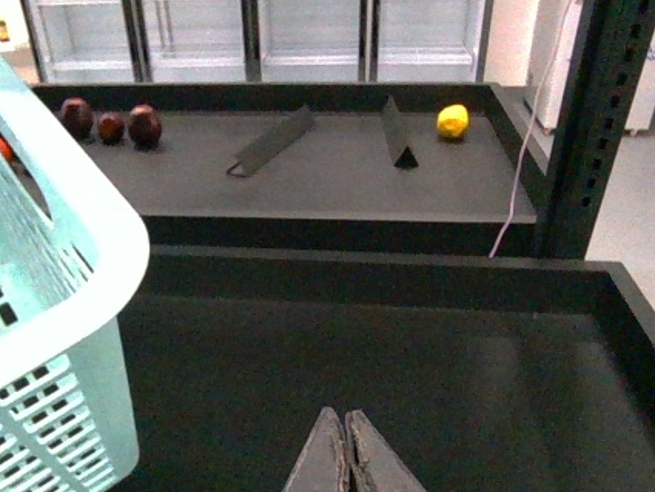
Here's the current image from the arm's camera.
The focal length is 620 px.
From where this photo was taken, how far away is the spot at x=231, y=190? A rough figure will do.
roughly 1.13 metres

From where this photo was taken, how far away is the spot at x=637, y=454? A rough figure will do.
roughly 0.61 metres

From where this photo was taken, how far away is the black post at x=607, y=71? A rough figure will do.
roughly 0.72 metres

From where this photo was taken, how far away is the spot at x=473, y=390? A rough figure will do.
roughly 0.69 metres

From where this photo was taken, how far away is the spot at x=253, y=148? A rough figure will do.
roughly 1.25 metres

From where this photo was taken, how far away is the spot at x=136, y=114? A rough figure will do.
roughly 1.30 metres

